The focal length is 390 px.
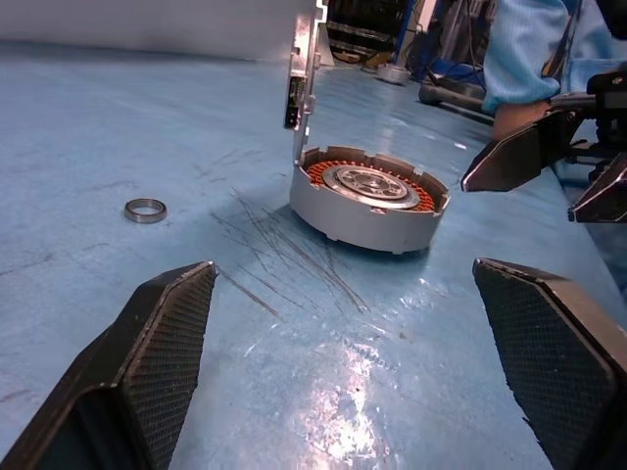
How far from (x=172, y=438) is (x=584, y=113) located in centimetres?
22.6

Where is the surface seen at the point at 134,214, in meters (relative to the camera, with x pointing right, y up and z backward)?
(-0.090, 0.012, -0.192)

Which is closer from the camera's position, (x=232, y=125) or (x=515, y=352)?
(x=515, y=352)

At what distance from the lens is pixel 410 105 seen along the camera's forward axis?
30.03 inches

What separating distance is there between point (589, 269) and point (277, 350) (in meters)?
0.241

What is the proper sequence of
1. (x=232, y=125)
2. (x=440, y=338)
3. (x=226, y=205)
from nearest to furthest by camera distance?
1. (x=440, y=338)
2. (x=226, y=205)
3. (x=232, y=125)

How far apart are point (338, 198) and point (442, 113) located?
65.6 cm

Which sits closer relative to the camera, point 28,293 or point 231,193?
point 28,293

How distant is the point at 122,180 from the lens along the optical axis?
0.228 metres

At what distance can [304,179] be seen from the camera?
20.7 centimetres

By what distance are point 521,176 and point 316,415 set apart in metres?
0.158

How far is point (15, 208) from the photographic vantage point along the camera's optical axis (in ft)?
0.595

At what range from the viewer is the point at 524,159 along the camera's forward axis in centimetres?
19.6

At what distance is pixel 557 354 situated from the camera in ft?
0.231

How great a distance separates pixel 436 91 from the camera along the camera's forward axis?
0.803 meters

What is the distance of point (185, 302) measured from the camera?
0.274 feet

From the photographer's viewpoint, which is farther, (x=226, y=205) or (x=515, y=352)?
(x=226, y=205)

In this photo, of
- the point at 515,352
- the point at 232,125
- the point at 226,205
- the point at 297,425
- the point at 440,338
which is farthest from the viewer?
the point at 232,125

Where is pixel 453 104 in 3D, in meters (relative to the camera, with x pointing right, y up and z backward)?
(0.291, 0.281, -0.802)

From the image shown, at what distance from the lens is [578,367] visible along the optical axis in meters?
0.065

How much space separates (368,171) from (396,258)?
66 mm

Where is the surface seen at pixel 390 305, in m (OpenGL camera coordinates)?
(0.035, -0.031, -0.177)

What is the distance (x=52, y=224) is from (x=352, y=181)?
15.6 cm
